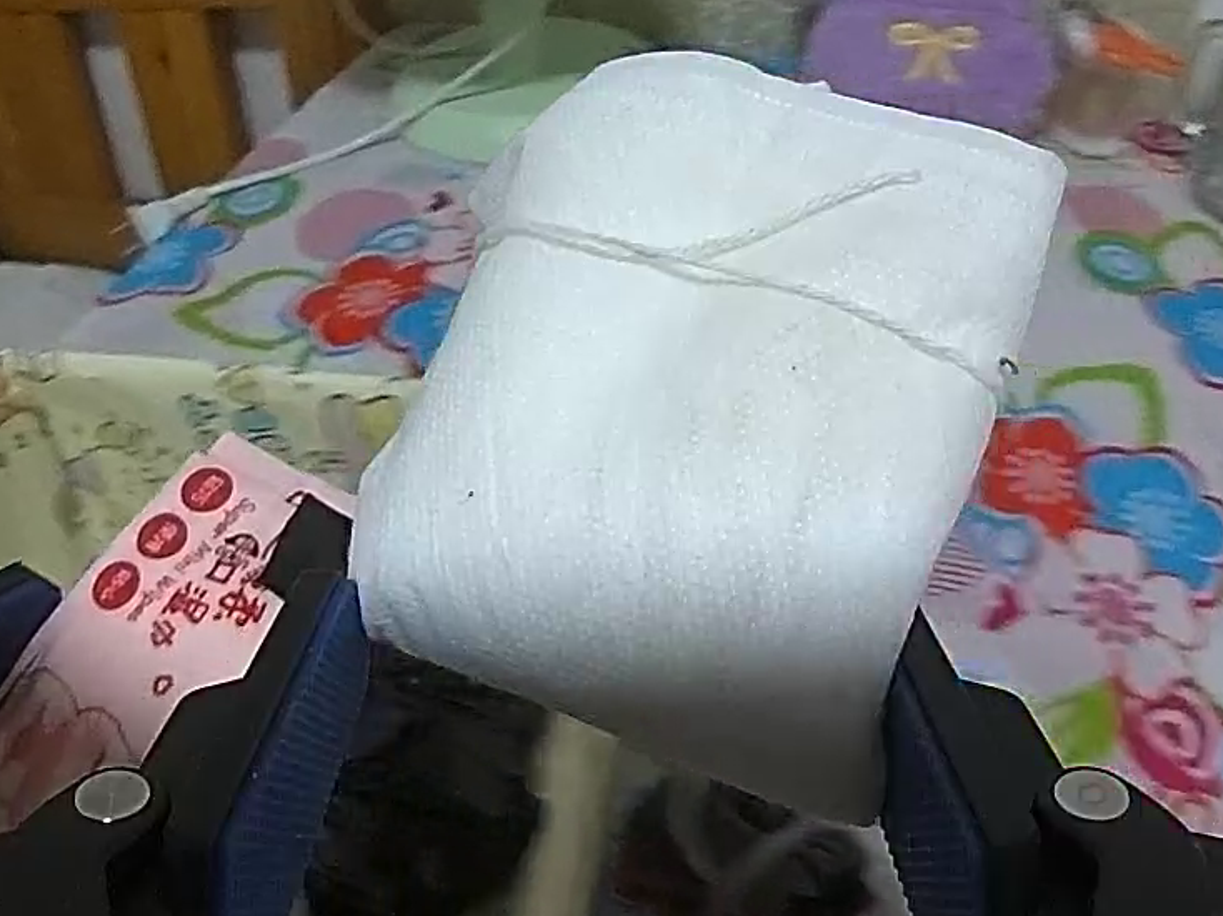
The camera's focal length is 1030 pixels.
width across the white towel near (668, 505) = 6.4 centimetres
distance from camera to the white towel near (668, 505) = 10.9 centimetres
